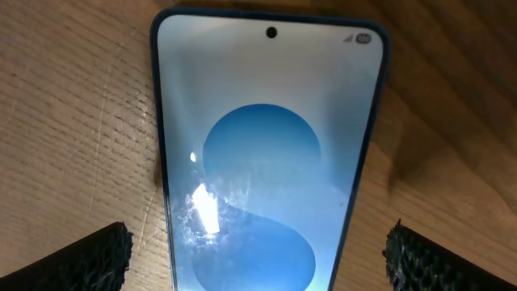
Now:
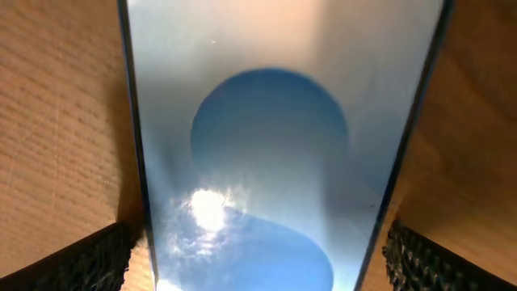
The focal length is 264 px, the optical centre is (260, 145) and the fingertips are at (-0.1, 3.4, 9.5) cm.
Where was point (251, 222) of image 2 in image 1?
[249, 217]
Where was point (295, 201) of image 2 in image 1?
[281, 201]
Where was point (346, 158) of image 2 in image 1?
[321, 169]
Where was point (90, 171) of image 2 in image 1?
[122, 180]
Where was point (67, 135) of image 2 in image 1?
[105, 152]
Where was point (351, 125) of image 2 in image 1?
[323, 143]
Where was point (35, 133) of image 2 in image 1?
[80, 151]
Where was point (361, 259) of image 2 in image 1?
[336, 247]
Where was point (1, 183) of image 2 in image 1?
[50, 190]
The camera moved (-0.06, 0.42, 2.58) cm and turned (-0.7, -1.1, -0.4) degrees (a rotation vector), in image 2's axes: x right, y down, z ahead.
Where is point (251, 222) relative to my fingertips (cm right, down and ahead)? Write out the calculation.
Same point in image 1: (249, 217)
Lens distortion: small
Without the rotation = (249, 217) rotated by (0.7, 1.1, 0.4) degrees = (254, 213)
Disparity in y = 213 - 222 = -9 px, too small to triangulate
Estimated depth ~ 8.6 cm
Right of the camera = (x - centre x) * depth / focal length = (251 - 260) * 8.6 / 264 = -0.3 cm
Down from the camera = (y - centre y) * depth / focal length = (222 - 145) * 8.6 / 264 = 2.5 cm
From the fingertips = (right, down, depth) - fingertips = (-0.3, 2.5, 8.6) - (-0.1, 3.4, 9.5) = (-0.2, -0.9, -0.9) cm
Is that point where the fingertips would close? maybe
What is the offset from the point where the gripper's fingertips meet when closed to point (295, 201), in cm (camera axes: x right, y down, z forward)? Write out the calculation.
Same point in image 1: (281, 201)
Lens distortion: small
Without the rotation = (281, 201) rotated by (0.7, 1.1, 0.4) degrees = (286, 198)
Disparity in x = 286 - 295 = -9 px, too small to triangulate
Estimated depth ~ 8.4 cm
Right of the camera = (x - centre x) * depth / focal length = (295 - 260) * 8.4 / 264 = 1.1 cm
Down from the camera = (y - centre y) * depth / focal length = (201 - 145) * 8.4 / 264 = 1.8 cm
From the fingertips = (right, down, depth) - fingertips = (1.1, 1.8, 8.4) - (-0.1, 3.4, 9.5) = (1.2, -1.6, -1.1) cm
Is that point where the fingertips would close? no
